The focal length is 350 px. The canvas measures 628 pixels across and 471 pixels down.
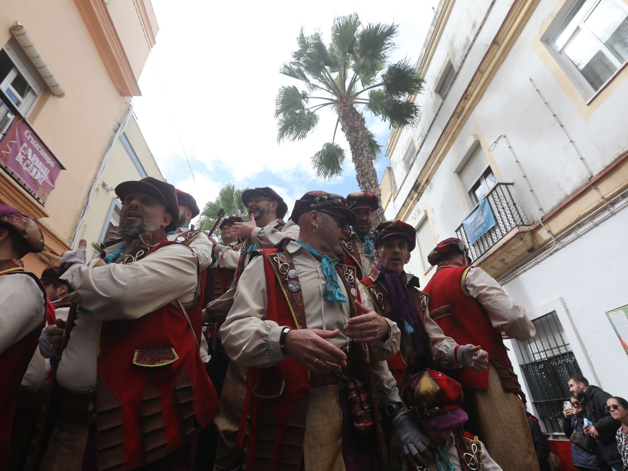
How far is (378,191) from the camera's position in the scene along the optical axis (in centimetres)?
845

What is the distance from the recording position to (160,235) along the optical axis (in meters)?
2.37

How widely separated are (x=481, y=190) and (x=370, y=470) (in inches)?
373

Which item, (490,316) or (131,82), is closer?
(490,316)

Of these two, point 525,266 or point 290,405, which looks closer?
point 290,405

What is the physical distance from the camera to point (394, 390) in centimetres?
213

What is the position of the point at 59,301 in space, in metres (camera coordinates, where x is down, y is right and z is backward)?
(0.53, -2.05, -2.87)

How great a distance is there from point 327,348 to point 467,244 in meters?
9.33

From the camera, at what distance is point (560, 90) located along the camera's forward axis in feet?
22.2

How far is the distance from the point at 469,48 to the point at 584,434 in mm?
9393

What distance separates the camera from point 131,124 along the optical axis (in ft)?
37.5

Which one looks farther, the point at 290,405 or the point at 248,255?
the point at 248,255

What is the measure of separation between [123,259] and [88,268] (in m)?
0.44

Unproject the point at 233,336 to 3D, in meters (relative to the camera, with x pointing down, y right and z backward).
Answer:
(0.47, -0.37, -1.63)

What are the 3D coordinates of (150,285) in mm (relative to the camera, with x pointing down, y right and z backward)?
(255, -828, -1797)

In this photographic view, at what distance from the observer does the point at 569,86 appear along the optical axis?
6566 mm

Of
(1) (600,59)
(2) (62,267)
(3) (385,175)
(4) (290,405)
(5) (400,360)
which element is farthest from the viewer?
(3) (385,175)

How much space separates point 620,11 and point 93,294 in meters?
8.48

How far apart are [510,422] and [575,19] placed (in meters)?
8.00

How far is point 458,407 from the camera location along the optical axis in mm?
1990

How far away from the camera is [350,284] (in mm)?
2209

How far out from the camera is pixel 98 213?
9.77 metres

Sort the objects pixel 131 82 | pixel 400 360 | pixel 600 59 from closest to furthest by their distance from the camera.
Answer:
1. pixel 400 360
2. pixel 600 59
3. pixel 131 82
